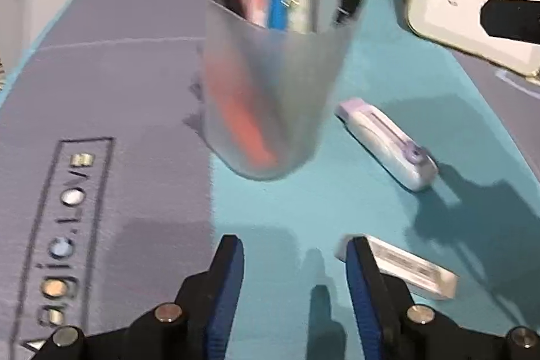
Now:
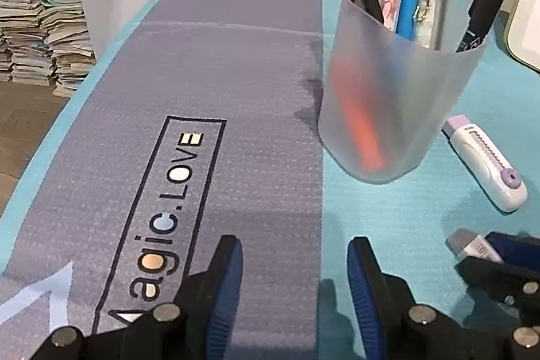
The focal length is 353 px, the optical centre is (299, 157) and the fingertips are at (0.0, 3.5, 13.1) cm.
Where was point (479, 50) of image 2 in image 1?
[353, 27]
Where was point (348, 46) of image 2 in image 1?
[216, 43]
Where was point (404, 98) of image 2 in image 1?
[280, 87]
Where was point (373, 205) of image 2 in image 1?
[268, 203]
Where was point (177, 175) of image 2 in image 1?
[71, 199]
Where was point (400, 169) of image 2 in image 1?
[291, 162]
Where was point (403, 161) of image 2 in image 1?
[292, 154]
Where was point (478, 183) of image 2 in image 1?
[381, 164]
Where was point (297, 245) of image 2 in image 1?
[191, 254]
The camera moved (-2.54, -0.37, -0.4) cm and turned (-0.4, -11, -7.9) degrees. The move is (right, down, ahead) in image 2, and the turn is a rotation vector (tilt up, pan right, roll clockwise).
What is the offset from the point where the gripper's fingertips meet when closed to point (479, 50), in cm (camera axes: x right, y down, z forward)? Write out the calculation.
Match in image 1: (353, 27)
Lens distortion: too large to triangulate
Depth by eye ≈ 14.2 cm
Right of the camera ≈ 8.3 cm
Down from the camera ≈ -4.9 cm
Offset = (right, down, depth) − fingertips = (8.3, -4.9, 14.2) − (0.0, 3.5, 13.1) = (8.3, -8.4, 1.1) cm
Between the fingers? no
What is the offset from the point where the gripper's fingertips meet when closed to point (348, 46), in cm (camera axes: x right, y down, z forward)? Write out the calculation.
Match in image 1: (216, 43)
Lens distortion: too large to triangulate
Depth by eye ≈ 16.1 cm
Right of the camera ≈ 2.3 cm
Down from the camera ≈ -5.3 cm
Offset = (right, down, depth) − fingertips = (2.3, -5.3, 16.1) − (0.0, 3.5, 13.1) = (2.3, -8.8, 3.0) cm
Between the fingers? no
